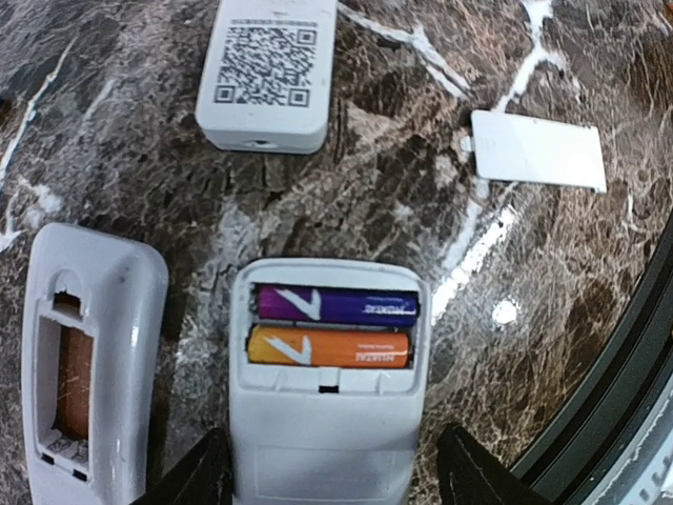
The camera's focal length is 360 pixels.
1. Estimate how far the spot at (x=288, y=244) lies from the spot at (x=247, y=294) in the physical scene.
about 0.022 m
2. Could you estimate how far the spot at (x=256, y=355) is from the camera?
about 0.088 m
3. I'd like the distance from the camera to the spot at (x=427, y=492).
about 0.107 m
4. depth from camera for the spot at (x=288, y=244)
about 0.107 m
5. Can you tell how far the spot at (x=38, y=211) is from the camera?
about 0.102 m
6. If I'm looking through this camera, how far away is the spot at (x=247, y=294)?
about 0.092 m
